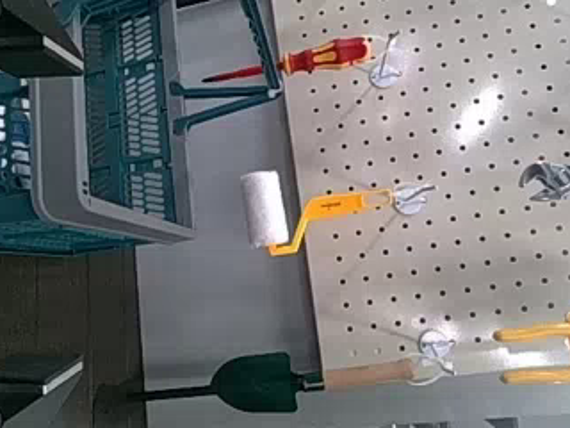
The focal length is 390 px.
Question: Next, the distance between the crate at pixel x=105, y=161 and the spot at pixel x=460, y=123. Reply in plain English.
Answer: Around 43.4 centimeters, point to point.

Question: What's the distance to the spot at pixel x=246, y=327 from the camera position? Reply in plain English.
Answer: That's 53.1 centimeters.

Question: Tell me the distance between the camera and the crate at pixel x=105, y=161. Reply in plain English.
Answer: I'd estimate 42.6 centimeters.

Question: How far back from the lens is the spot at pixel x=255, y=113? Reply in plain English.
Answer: I'd say 57.8 centimeters.

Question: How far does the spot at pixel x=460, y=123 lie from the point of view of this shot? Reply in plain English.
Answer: Somewhere near 49.8 centimeters.

